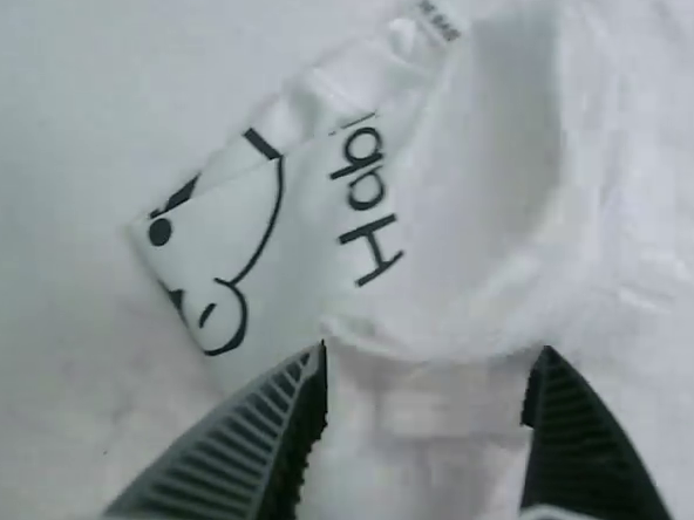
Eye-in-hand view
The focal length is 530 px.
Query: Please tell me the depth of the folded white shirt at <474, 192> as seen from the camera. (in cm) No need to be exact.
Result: It's about 19 cm away.
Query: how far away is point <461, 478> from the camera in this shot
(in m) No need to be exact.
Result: Maybe 0.20 m.
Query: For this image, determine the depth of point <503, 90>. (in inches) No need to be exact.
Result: 7 in from the camera.
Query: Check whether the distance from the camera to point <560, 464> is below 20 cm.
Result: yes
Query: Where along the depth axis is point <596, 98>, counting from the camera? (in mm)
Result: The camera is 179 mm from point <596, 98>.
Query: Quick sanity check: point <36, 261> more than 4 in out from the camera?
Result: yes
